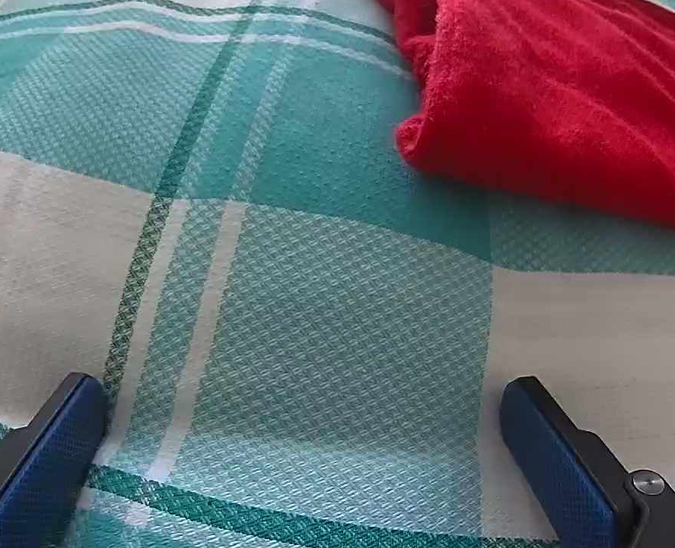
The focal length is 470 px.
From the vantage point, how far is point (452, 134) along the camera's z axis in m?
0.115

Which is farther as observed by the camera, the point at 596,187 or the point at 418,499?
the point at 596,187

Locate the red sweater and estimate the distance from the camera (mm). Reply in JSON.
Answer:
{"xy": [597, 88], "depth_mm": 144}

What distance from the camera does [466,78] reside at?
0.393 feet

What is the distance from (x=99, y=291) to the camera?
97 mm

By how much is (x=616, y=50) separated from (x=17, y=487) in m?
0.243

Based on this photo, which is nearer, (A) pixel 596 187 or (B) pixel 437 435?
(B) pixel 437 435

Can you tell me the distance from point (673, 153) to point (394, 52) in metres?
0.109

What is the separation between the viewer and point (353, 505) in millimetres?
85

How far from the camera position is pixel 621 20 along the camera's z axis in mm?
196

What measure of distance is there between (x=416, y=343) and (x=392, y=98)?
0.257 feet

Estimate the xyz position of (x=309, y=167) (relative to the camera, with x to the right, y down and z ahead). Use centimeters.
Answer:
(-0.7, -2.8, 12.1)

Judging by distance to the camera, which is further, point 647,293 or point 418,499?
point 647,293

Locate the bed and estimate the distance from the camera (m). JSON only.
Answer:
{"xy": [232, 202], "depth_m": 0.114}

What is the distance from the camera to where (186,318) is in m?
0.099

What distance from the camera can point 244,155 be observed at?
0.393 feet

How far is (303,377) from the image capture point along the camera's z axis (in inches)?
3.80

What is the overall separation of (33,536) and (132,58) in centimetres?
14.2

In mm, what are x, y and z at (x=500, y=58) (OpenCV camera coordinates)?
(52, -67, 130)
